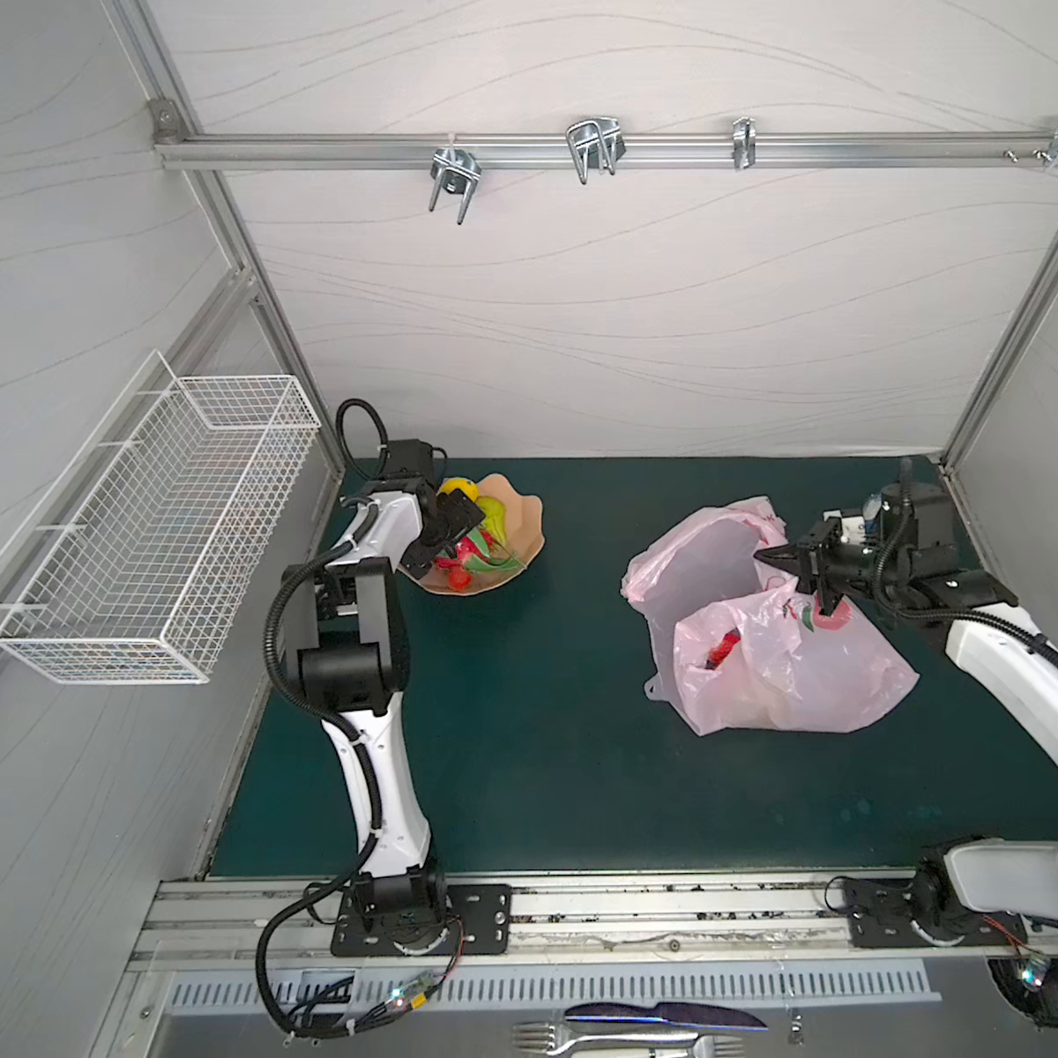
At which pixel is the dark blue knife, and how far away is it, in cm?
(661, 1013), 69.4 cm
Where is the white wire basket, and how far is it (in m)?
(136, 563), 0.696 m
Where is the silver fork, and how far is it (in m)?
(547, 1038), 0.666 m
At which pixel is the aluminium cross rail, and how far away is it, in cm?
(171, 152), 79.6 cm
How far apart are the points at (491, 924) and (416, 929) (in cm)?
9.5
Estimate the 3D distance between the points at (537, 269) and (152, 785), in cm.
84.0
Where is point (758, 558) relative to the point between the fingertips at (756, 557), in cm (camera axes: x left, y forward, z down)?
-0.1, -1.2, 0.0
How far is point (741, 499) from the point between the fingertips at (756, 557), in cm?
14.0
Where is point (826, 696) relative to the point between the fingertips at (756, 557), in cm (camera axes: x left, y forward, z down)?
-7.8, -3.2, 16.4
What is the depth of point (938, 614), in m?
0.593
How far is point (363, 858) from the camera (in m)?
0.632
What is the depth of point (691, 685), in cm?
80.0
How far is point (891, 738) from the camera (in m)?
0.849
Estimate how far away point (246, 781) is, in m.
0.858
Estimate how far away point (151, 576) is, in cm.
68.5
